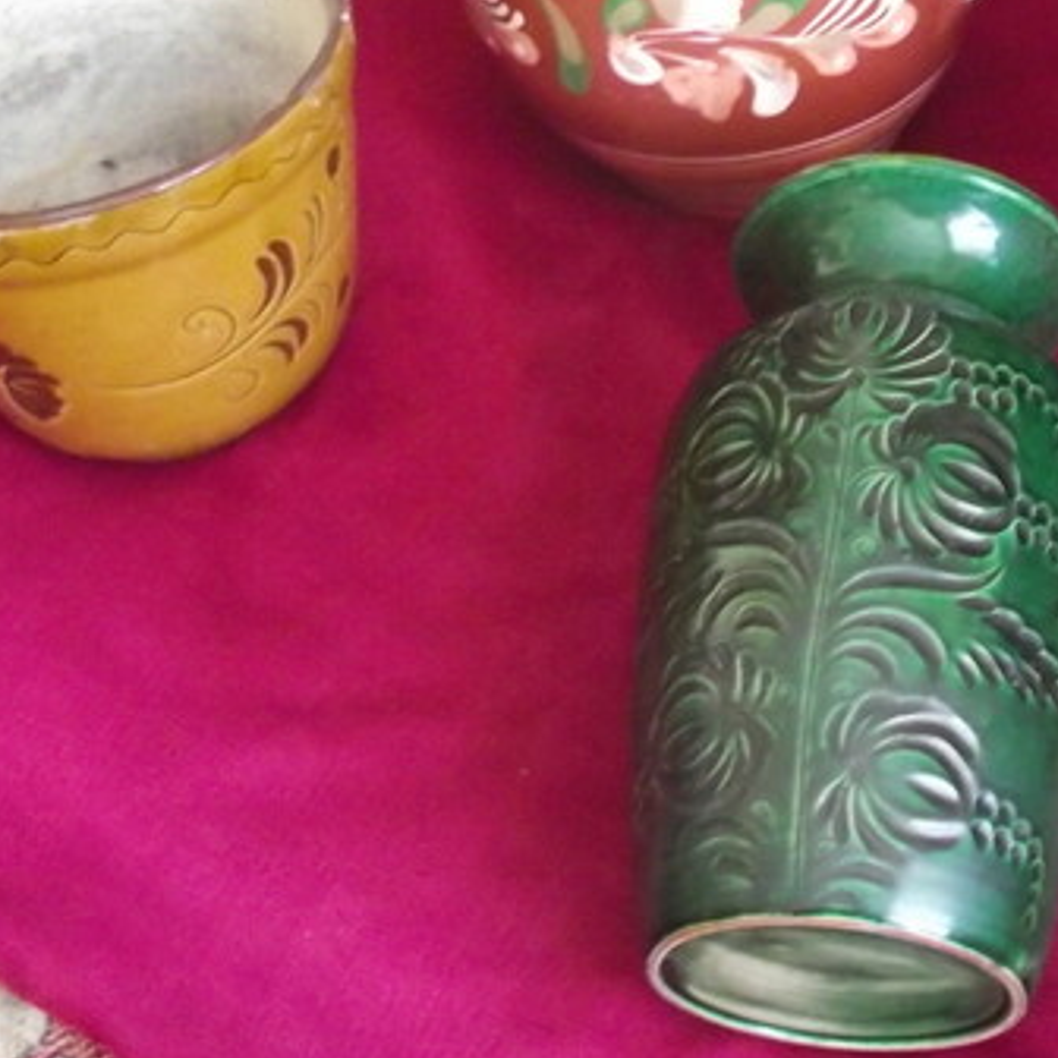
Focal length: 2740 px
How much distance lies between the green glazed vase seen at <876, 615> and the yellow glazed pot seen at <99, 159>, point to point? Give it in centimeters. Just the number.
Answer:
33.3
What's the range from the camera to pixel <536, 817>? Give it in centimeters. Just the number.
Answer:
70.3
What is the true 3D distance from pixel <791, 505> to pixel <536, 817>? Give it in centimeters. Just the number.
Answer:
13.0
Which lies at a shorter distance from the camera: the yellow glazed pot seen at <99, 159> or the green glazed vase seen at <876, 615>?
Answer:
green glazed vase
